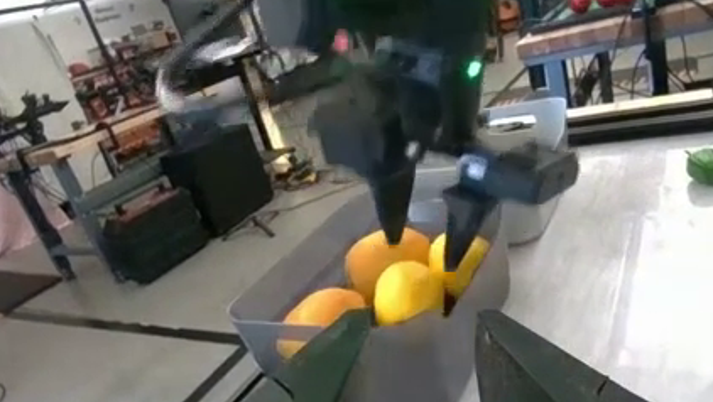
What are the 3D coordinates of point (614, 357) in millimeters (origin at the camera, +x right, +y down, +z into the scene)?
(155, 94, 316)

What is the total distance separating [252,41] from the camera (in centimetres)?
397.1

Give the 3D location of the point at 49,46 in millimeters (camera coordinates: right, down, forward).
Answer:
(-2135, -1069, 3969)

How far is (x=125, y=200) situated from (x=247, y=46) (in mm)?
1382

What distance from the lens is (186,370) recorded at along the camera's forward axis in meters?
2.11

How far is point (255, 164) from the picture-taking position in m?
3.69

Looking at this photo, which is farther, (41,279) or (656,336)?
(41,279)

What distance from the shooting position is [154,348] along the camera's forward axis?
2.36 meters

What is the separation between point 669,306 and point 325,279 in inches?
9.65

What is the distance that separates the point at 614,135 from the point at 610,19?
1.09m

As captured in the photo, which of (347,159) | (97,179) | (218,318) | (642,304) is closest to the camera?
(347,159)

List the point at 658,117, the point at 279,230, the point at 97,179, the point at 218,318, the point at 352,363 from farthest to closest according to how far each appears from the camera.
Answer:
the point at 97,179, the point at 279,230, the point at 218,318, the point at 658,117, the point at 352,363

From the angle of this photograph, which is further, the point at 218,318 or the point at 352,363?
the point at 218,318

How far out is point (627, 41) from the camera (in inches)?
59.36

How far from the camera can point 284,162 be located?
3.97 metres

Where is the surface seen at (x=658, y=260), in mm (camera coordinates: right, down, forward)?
(225, 45, 395)

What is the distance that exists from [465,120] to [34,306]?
3671mm

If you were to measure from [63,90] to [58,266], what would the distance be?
1.26 meters

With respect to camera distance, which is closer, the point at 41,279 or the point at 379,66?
the point at 379,66

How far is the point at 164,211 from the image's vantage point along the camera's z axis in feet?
10.49

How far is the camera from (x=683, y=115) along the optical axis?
61.4cm

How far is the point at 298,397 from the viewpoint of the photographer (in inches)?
2.66

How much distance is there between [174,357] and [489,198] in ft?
7.21
